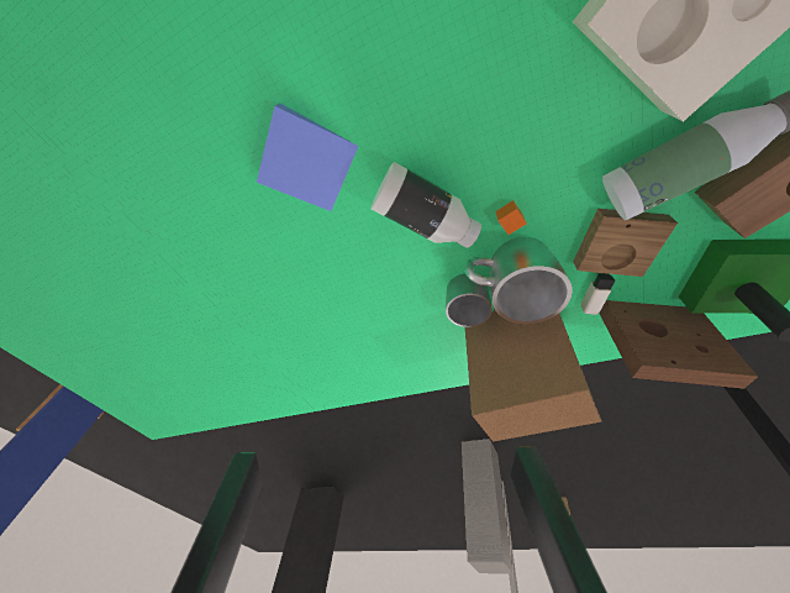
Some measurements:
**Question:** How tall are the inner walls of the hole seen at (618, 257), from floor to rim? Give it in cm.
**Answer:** 0.8

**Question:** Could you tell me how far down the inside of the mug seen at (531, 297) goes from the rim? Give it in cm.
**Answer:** 6.2

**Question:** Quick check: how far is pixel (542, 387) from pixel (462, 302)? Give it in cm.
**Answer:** 15.5

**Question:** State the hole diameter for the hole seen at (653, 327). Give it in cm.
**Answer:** 3.1

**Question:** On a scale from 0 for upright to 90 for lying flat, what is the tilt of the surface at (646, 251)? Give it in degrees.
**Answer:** 90

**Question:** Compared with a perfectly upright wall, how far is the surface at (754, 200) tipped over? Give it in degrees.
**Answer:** 90

